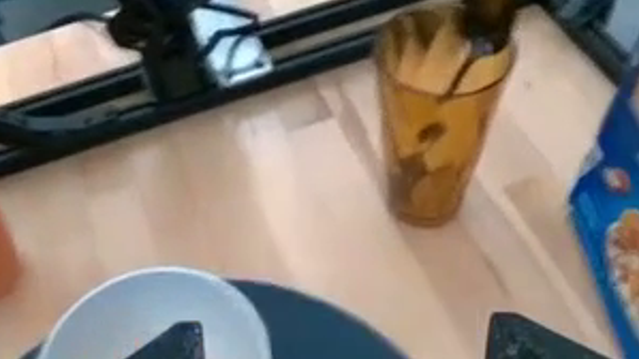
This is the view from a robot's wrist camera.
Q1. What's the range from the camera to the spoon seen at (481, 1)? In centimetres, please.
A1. 45.1 cm

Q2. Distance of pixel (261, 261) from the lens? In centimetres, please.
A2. 55.7 cm

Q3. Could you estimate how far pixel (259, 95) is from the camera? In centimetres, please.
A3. 67.8 cm

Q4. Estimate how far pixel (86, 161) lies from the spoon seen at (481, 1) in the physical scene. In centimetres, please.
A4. 37.9 cm

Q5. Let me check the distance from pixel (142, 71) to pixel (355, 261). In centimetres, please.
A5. 29.5 cm

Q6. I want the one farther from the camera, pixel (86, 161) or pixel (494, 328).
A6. pixel (86, 161)

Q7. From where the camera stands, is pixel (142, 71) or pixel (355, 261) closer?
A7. pixel (355, 261)

